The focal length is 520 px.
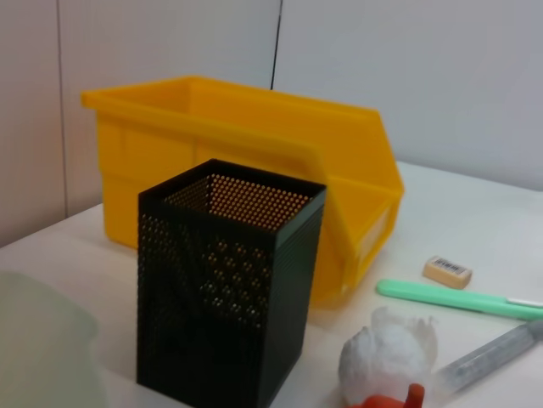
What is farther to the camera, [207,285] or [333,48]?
[333,48]

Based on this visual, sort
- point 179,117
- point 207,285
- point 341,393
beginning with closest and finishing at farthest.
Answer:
point 207,285, point 341,393, point 179,117

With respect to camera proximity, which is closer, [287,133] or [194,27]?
[287,133]

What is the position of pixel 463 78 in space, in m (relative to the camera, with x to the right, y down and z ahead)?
(0.261, -0.169, 0.689)

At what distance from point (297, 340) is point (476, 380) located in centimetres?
10.9

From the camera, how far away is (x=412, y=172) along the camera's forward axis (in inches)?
26.97

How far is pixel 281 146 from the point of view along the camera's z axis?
1.021 feet

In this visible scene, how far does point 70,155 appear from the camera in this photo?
445 millimetres

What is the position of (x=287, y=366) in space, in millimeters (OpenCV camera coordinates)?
(12, 89, 287)

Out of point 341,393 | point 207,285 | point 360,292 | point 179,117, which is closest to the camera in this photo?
point 207,285

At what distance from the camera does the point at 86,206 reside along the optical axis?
1.575 feet

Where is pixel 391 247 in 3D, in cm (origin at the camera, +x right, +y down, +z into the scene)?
(11.4, 3.7, 46.7)

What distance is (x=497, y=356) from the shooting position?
31.8 centimetres

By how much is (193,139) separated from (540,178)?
1.778 feet

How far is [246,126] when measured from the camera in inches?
18.09

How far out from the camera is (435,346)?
10.87 inches

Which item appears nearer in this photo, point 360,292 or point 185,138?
point 185,138

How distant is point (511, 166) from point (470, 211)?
174mm

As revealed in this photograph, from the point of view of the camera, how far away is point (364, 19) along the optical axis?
2.335ft

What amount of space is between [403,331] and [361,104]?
526 millimetres

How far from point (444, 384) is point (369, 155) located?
0.188 meters

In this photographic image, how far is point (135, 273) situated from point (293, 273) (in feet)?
0.565

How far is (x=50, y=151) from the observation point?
1.386 feet
